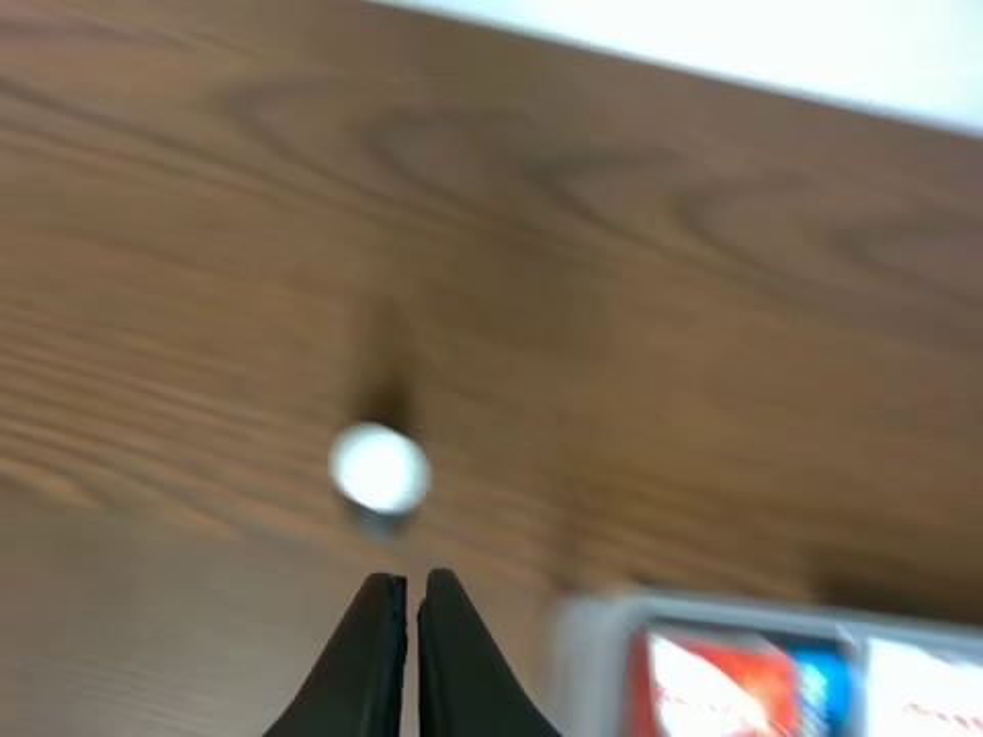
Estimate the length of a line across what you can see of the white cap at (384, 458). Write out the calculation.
Real size ≈ 3.0 cm
Edges: (363, 504), (398, 432)
Size in pixels = √((398 − 363)² + (504 − 432)²) = 80 px
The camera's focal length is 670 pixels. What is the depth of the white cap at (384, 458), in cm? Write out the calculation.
Distance from the camera = focal length × real size ÷ size in pixels = 670 × 3.0 ÷ 80 = 25.1 cm
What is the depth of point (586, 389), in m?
0.38
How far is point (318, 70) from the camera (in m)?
0.42
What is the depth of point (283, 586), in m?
0.34
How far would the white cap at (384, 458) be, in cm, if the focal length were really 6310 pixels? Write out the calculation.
Distance from the camera = focal length × real size ÷ size in pixels = 6310 × 3.0 ÷ 80 = 236.6 cm
